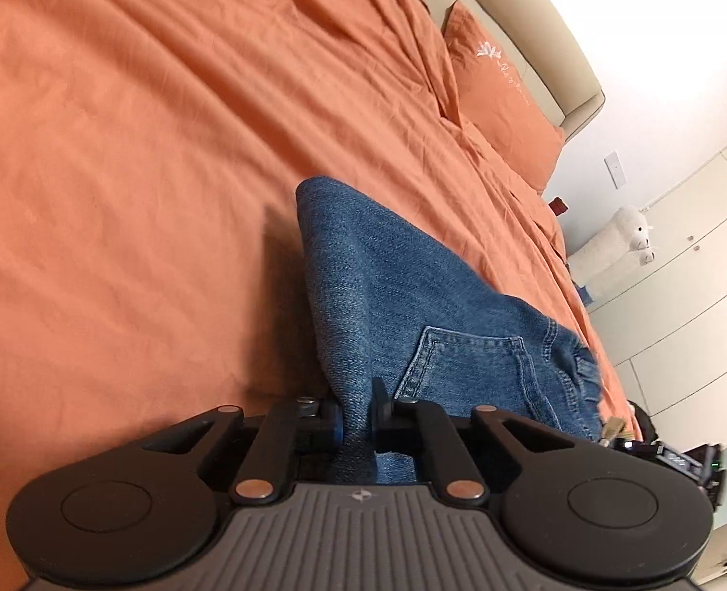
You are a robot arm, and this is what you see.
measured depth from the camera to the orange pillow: 89.3 centimeters
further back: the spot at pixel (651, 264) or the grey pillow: Not in frame
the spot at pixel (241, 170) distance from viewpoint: 20.4 centimeters
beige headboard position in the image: (551, 49)
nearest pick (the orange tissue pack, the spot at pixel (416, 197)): Not visible
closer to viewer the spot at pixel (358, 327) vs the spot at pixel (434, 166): The spot at pixel (358, 327)
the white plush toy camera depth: 155.2 centimeters
